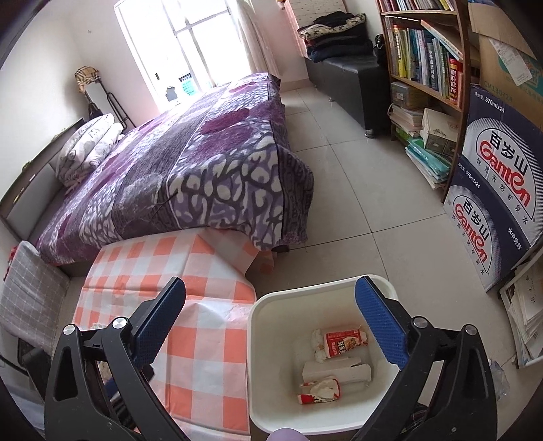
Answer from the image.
Which of the surface at column 402, row 122 and the surface at column 127, row 128 is at the front, depth-wise?
(a) the surface at column 402, row 122 (b) the surface at column 127, row 128
-> a
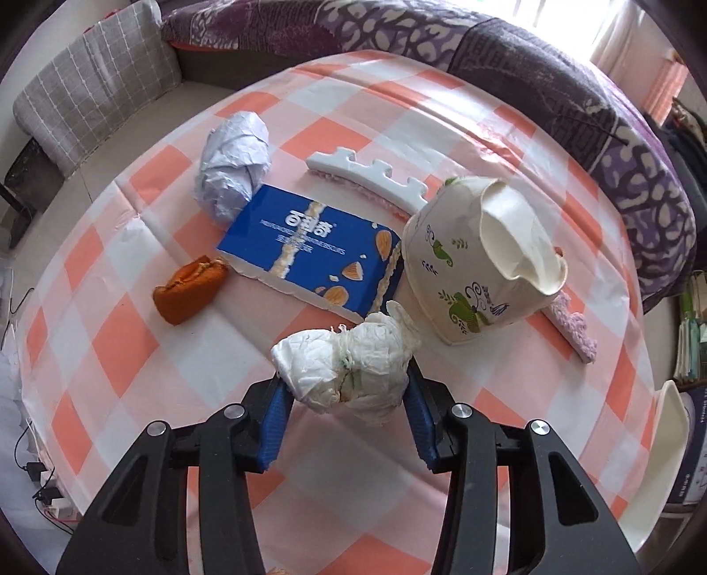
Which of the surface at column 305, row 339 and the surface at column 502, row 155 is at the front, depth-wise?
(a) the surface at column 502, row 155 (b) the surface at column 305, row 339
-> b
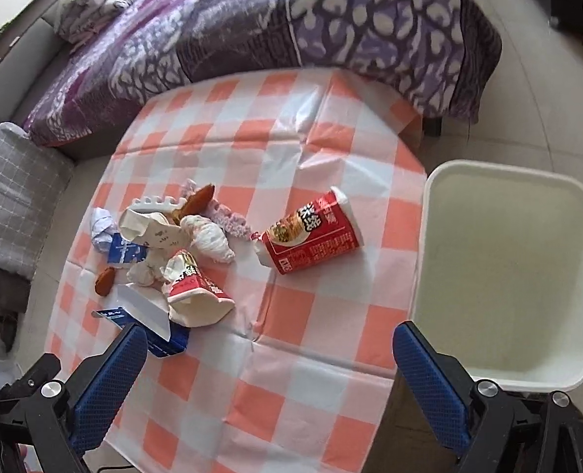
Which of the surface at column 45, row 195 and the surface at column 318, row 433 is at the front, depth-wise?
(a) the surface at column 318, row 433 (b) the surface at column 45, row 195
-> a
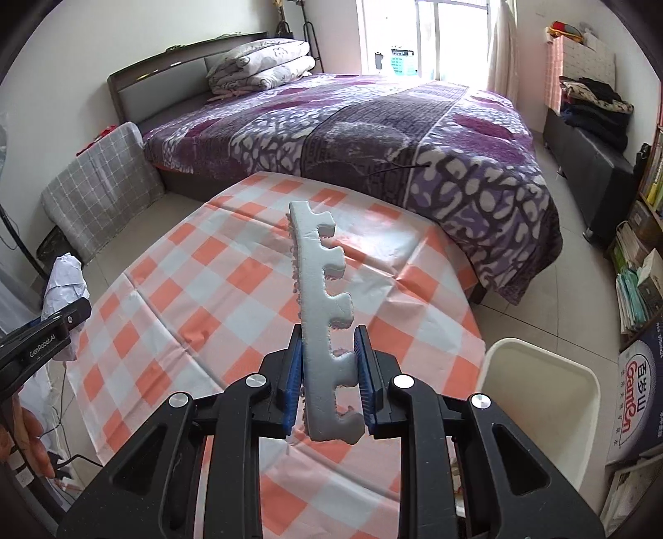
Which of the surface at column 119, row 281 and the surface at column 194, row 188 is at the front, depth-wise?
(a) the surface at column 119, row 281 (b) the surface at column 194, row 188
-> a
